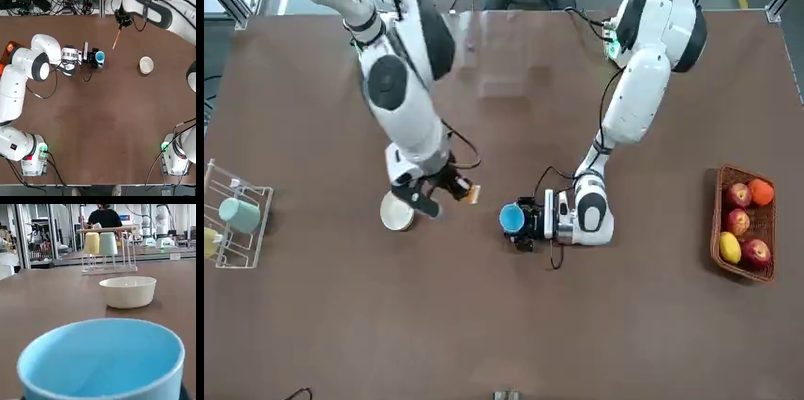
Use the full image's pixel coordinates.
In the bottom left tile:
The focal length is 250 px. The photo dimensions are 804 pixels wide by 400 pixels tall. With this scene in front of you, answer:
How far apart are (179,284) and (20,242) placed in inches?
35.50

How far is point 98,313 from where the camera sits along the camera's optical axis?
0.472 meters

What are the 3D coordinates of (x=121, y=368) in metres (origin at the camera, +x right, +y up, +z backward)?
(0.015, -0.041, -0.153)

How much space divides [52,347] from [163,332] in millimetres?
62

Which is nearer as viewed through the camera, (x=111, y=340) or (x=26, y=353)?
(x=26, y=353)

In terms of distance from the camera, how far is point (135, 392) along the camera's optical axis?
0.288 ft

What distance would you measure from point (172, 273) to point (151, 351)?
77.6 cm

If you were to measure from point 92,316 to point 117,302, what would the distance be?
0.060m

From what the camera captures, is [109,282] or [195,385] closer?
[195,385]

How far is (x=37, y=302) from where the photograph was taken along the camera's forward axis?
61.1 centimetres

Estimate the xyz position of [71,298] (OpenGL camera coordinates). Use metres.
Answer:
(-0.064, 0.010, -0.621)

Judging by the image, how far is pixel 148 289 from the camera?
483 mm

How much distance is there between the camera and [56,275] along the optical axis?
103.5 centimetres

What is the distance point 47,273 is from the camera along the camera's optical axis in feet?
3.789

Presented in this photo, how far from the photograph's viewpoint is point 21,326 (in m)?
0.442

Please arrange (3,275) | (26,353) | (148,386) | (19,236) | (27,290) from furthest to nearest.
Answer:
(19,236) → (3,275) → (27,290) → (26,353) → (148,386)

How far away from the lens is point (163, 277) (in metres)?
0.806

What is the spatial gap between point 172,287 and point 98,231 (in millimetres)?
528

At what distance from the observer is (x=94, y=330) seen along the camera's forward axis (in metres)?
0.152

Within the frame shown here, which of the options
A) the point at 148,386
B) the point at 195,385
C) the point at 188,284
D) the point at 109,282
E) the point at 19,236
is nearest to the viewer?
the point at 148,386

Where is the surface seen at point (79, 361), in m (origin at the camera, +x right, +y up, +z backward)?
(-0.011, -0.036, -0.152)

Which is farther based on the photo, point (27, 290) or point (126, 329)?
point (27, 290)

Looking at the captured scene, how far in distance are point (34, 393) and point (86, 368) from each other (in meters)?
0.062
